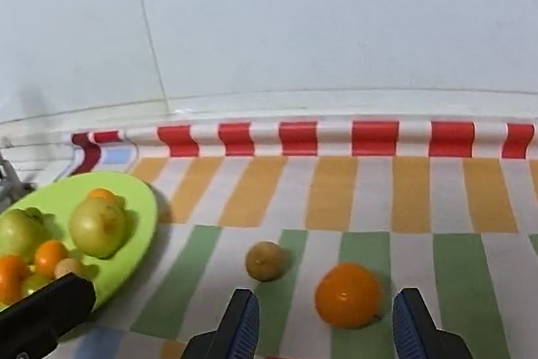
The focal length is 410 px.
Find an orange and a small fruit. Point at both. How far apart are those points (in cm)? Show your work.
Orange: pixel (347, 294), depth ≈ 22.6 cm
Small fruit: pixel (97, 226), depth ≈ 27.8 cm
Difference in the image plane ≈ 19.0 cm
Depth difference = 27.8 - 22.6 = 5.2 cm
Total distance = √(difference in the image plane² + depth difference²) = √(19.0² + 5.2²) = 19.7 cm
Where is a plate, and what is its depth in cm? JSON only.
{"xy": [57, 198], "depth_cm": 36.2}
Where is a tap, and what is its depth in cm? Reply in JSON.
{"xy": [6, 187], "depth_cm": 39.3}
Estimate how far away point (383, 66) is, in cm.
36.8
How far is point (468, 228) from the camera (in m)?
0.303
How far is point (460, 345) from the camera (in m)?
0.089
